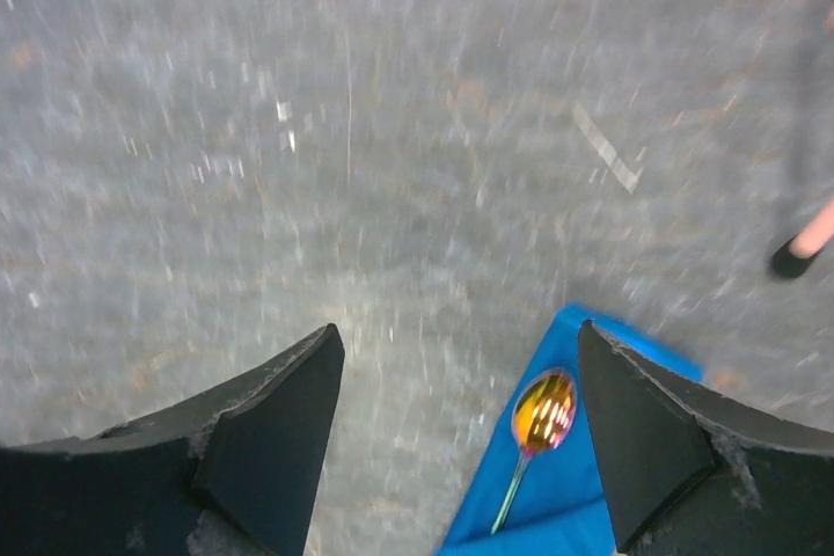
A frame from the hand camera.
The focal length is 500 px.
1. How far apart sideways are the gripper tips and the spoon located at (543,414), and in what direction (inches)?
Right by 1.9 in
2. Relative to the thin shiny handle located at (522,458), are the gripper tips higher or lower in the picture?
Higher
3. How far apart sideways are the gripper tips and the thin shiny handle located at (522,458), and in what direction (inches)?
Right by 1.5 in
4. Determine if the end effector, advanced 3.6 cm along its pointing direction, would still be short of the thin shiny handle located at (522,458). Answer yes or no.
No
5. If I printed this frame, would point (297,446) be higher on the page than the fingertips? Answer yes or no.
No
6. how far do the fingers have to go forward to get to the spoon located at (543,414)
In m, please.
0.042 m
